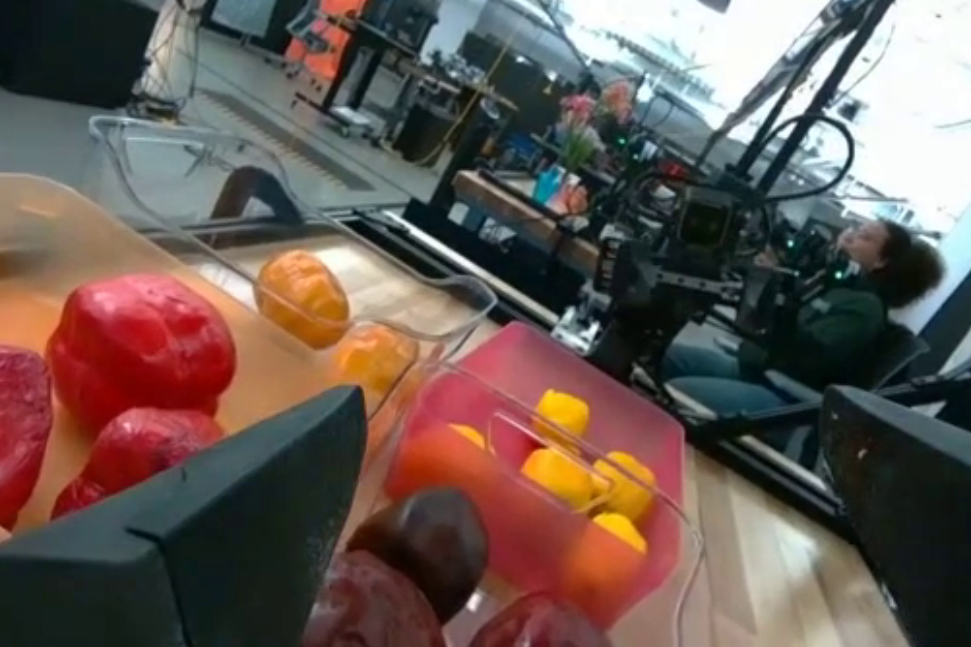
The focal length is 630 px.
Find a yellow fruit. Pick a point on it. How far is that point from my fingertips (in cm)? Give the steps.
Where the fingertips would meet: at (601, 419), depth ≈ 11.0 cm
Yellow fruit: at (559, 471), depth ≈ 41.7 cm
Forward = object depth - fingertip depth = 41.7 - 11.0 = 30.7 cm
Right of the fingertips ≈ 0.1 cm
Down from the fingertips ≈ 8.9 cm
Total distance = √(forward² + right² + down²) = √(30.7² + 0.1² + 8.9²) = 32.0 cm
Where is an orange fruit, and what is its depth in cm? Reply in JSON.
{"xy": [299, 293], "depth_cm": 44.6}
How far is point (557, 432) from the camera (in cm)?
51.5
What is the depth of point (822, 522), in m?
0.745
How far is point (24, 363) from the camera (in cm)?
24.2
